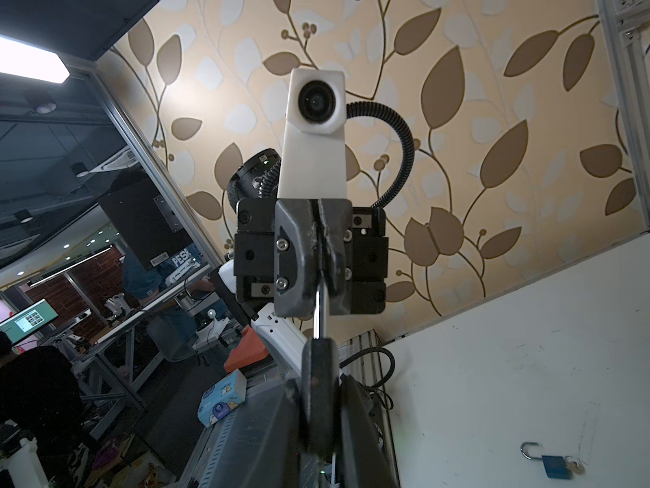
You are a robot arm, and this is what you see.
Operator: The silver key seen at (318, 310) is how far from the camera?
Options: 0.098 meters | 0.069 meters | 0.034 meters | 0.049 meters
Robot: 0.098 meters
Operator: Distance from camera: which is greater, the spot at pixel (475, 326) or the padlock seen at (556, 467)?
Options: the spot at pixel (475, 326) | the padlock seen at (556, 467)
Robot: the spot at pixel (475, 326)
Operator: The spot at pixel (221, 99) is how far from the camera?
Options: 2.383 meters | 4.560 meters | 1.245 meters | 0.651 meters
Robot: 0.651 meters
Operator: Is the spot at pixel (135, 442) nearer the camera than the spot at pixel (300, 442), or is it the reverse?
Options: the spot at pixel (135, 442) | the spot at pixel (300, 442)
Robot: the spot at pixel (300, 442)
Operator: how much deeper in the frame is the spot at pixel (463, 265) than the spot at pixel (441, 351)
Options: 0.099 meters | 0.404 meters | 0.049 meters | 0.200 meters
Robot: 0.099 meters
Operator: What depth does the camera see the spot at pixel (460, 151) at?
Options: 0.652 meters | 1.211 meters
Robot: 0.652 meters
Operator: Between the padlock seen at (556, 467) and the silver key seen at (318, 310), how far is it?
Options: 0.275 meters | 0.496 meters
Robot: 0.496 meters
